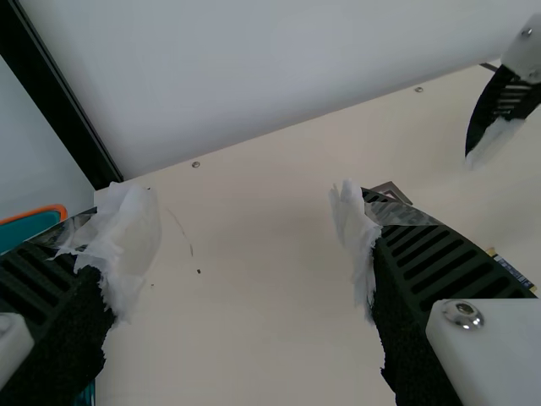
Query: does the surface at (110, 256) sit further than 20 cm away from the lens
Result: no
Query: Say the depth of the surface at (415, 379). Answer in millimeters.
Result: 72 mm
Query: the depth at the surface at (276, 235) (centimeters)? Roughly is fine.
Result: 44 cm
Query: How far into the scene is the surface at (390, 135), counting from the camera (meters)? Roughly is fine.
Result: 0.55 m
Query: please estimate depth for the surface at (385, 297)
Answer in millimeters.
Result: 89 mm
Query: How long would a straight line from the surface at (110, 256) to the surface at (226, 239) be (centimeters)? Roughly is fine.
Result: 35 cm
